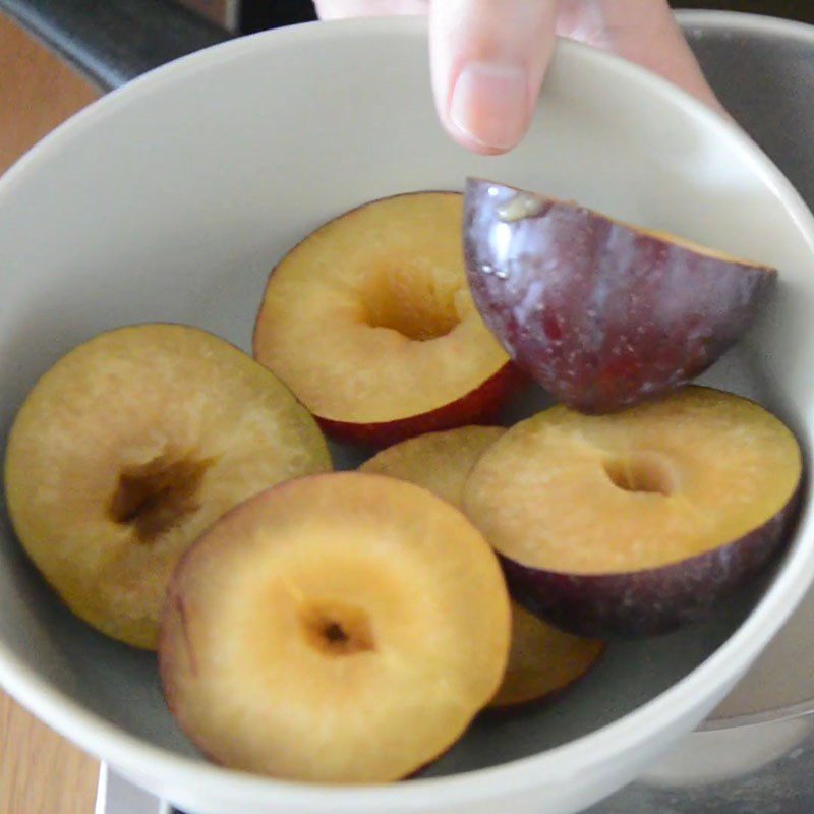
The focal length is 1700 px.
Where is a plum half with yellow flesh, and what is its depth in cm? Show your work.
Pixel: (336, 631)
Endpoints: (162, 677), (504, 585)
Size in pixels = √((504 − 162)² + (677 − 585)²) = 354 px
Real size ≈ 5.2 cm
Distance = focal length × real size ÷ size in pixels = 1700 × 5.2 ÷ 354 = 25.0 cm
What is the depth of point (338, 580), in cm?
25.4
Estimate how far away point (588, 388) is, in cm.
27.6
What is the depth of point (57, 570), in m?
0.269
